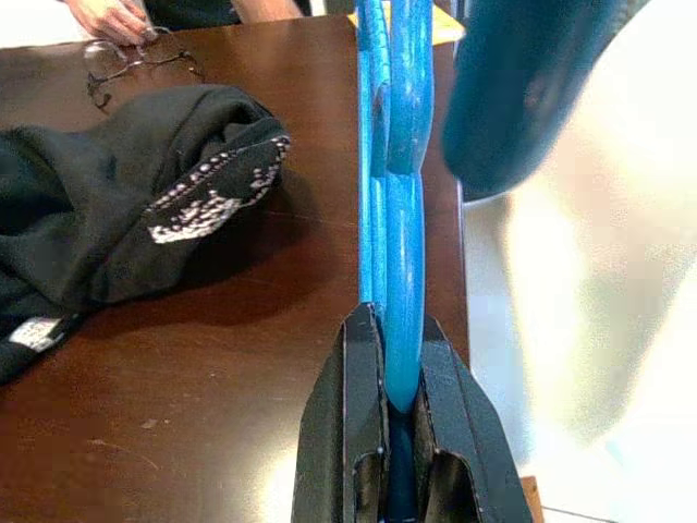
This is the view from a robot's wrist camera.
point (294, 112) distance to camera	41 cm
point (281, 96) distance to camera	44 cm
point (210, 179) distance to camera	20 cm
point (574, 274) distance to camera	42 cm
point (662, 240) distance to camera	33 cm
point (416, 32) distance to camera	7 cm
